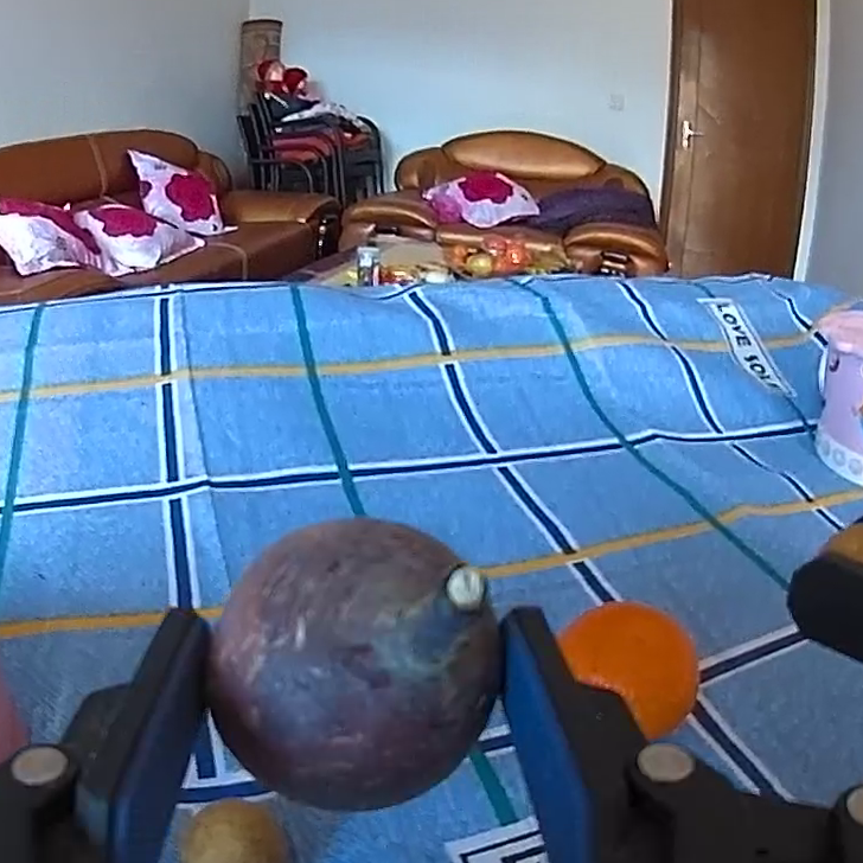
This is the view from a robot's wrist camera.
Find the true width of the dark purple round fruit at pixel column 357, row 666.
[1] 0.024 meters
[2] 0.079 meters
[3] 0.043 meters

3

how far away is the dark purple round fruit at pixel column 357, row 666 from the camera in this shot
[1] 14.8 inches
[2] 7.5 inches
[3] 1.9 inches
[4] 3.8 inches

4

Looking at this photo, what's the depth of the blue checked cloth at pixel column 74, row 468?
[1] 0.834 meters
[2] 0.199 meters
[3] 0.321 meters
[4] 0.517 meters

3

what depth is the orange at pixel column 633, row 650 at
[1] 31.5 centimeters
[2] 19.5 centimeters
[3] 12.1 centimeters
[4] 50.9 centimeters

2

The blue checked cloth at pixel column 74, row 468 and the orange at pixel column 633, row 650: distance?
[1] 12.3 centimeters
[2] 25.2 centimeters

2

